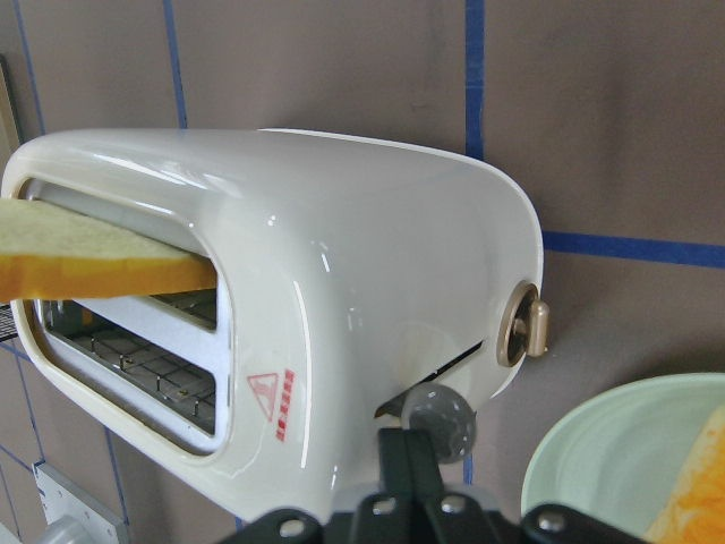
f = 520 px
* **distance camera to pixel x=645, y=451:** 0.261 m
* **pixel x=659, y=422-pixel x=249, y=271 closer to camera:** pixel x=249, y=271
* **pixel x=436, y=33 observed depth:** 0.272 m
